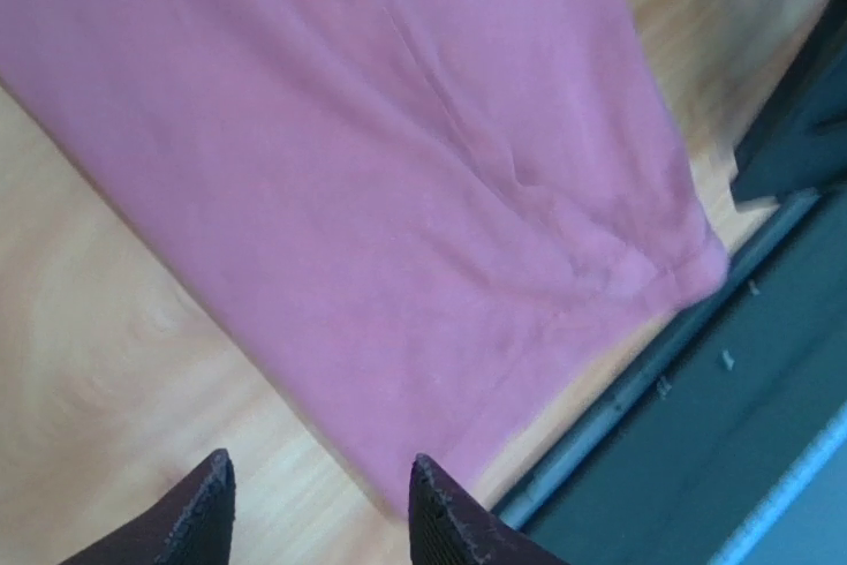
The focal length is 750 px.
Question: How far is the cloth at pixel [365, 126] laterally from where the fingertips are? Measure in centimeters.
Answer: 1.5 cm to the right

Question: From the tips of the fingers, how far forward along the approach axis is the cloth? Measure in centimeters.
Answer: 16.3 cm

